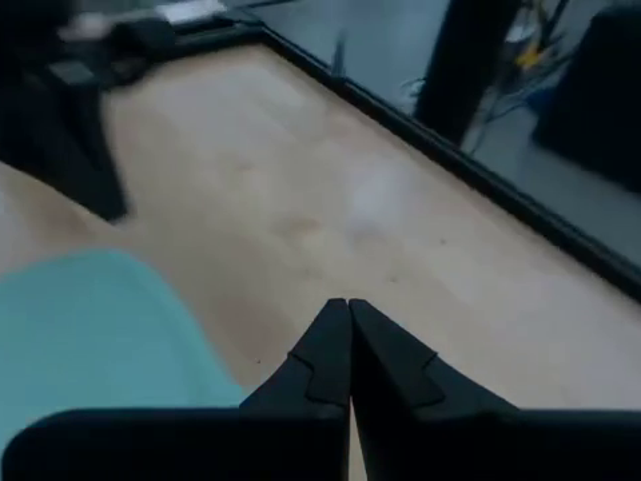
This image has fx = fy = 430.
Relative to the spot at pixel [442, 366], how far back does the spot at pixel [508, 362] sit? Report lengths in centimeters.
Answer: Roughly 25.9 centimeters.
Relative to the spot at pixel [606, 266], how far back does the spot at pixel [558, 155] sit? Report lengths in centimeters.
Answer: Roughly 183.1 centimeters.
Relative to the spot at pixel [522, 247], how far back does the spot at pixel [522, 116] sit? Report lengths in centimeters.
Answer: Roughly 207.3 centimeters.
